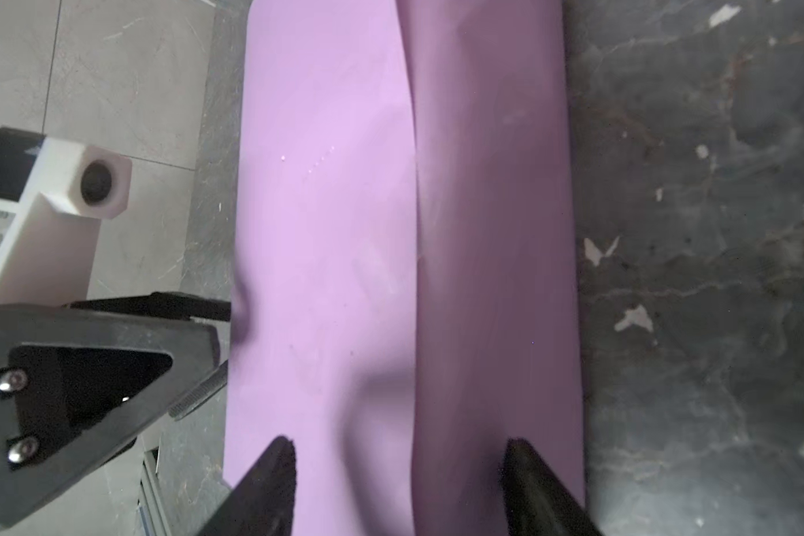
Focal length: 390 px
(1) how should u move the fingers to reach the paper located at (403,359) (side, height, depth)
A: right 2 mm, up 22 mm and forward 7 mm
B: right 2 mm, down 22 mm and forward 7 mm
Solution: A
